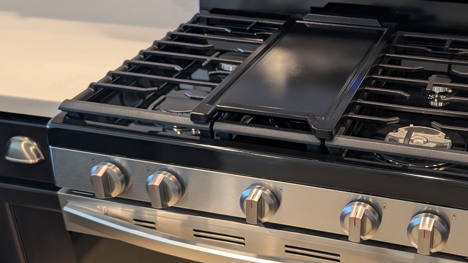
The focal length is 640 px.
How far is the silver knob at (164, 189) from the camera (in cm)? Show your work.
Edge pixels: (160, 170), (160, 208)
Physical span ≈ 6.0 cm
Span in the image = 208 - 170 = 38 px
Distance from the camera = focal length · physical span / span in the image = 640 · 6.0 / 38 = 101.1 cm
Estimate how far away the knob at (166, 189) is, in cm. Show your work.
Edge pixels: (163, 170), (163, 207)
Physical span ≈ 5.9 cm
Span in the image = 207 - 170 = 37 px
Distance from the camera = focal length · physical span / span in the image = 640 · 5.9 / 37 = 102.1 cm
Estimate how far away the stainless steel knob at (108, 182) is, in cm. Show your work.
Edge pixels: (108, 161), (108, 198)
Physical span ≈ 5.9 cm
Span in the image = 198 - 161 = 37 px
Distance from the camera = focal length · physical span / span in the image = 640 · 5.9 / 37 = 102.1 cm
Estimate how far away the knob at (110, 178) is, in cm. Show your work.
Edge pixels: (108, 161), (108, 198)
Physical span ≈ 5.9 cm
Span in the image = 198 - 161 = 37 px
Distance from the camera = focal length · physical span / span in the image = 640 · 5.9 / 37 = 102.1 cm
